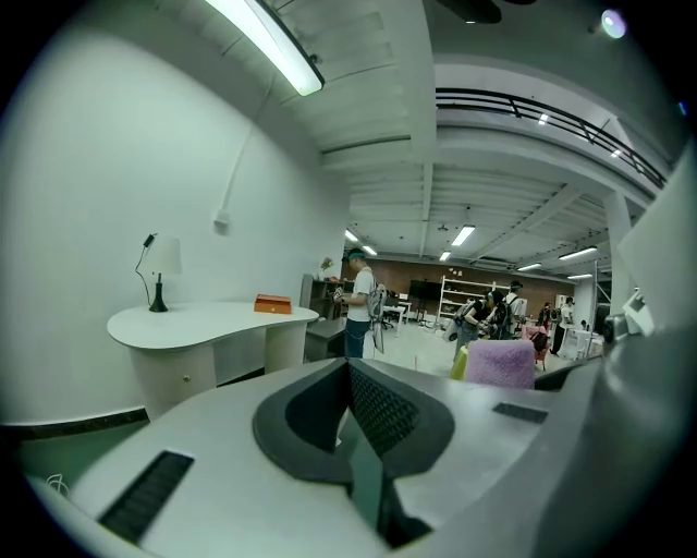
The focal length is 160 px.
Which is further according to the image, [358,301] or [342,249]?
[342,249]

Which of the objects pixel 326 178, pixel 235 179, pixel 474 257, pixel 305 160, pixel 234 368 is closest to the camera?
pixel 235 179

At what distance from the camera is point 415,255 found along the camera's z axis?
540.6cm

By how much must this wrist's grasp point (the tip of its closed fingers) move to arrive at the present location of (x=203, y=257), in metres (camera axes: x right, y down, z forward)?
(-0.937, -0.189, 0.759)

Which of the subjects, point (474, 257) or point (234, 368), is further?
point (474, 257)

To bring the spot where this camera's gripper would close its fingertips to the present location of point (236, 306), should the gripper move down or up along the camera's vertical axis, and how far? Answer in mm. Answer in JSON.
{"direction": "down", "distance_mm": 138}

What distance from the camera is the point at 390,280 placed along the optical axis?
5752 mm

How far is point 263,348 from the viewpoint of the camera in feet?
4.552

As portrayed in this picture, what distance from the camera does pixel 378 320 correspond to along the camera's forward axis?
1.835m

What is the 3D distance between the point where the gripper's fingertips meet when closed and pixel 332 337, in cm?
176.5

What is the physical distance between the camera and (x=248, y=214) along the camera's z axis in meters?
1.135

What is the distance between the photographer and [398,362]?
258.4cm

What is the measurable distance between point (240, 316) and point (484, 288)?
682.4cm

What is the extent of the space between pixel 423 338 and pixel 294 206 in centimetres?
421.4

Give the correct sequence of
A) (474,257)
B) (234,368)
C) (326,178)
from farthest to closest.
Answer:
(474,257), (326,178), (234,368)

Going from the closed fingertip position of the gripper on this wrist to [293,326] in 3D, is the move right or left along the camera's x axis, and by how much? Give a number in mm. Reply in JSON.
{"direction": "left", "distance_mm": 356}

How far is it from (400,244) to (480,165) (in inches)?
150.83

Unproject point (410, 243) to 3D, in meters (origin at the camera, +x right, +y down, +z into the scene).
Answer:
(2.000, -1.101, 4.906)

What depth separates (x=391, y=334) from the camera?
4103 mm

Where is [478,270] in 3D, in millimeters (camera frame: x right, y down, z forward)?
(4669, -276, 4892)

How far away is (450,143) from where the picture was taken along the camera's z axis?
1138mm

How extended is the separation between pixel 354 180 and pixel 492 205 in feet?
7.736

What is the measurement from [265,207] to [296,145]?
2.717 ft

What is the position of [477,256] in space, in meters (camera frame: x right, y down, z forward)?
(4.177, -0.700, 4.406)

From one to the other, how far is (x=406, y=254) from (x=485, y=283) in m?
3.077

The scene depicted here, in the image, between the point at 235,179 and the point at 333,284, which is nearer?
the point at 235,179

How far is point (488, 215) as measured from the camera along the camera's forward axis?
237.1 cm
